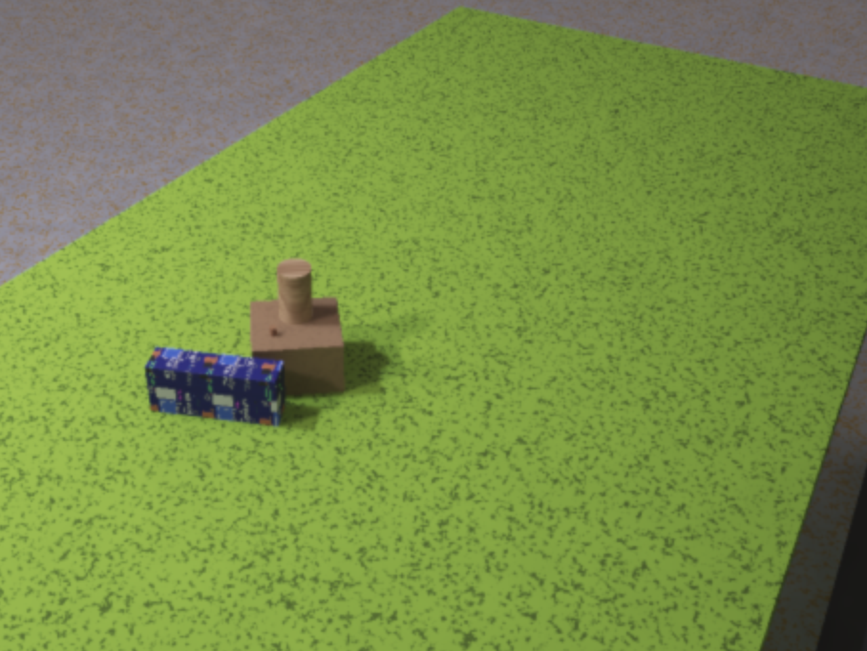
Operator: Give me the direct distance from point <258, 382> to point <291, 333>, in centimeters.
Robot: 6.7cm.
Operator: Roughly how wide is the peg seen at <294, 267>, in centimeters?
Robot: 3.1cm.
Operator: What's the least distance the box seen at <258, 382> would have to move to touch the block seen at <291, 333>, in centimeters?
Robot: 0.5cm.
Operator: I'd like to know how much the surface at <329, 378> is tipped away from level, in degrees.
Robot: 90 degrees.
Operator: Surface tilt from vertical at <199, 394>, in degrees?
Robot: 0 degrees.
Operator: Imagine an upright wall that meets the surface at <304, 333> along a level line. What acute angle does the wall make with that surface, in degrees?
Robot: 88 degrees.
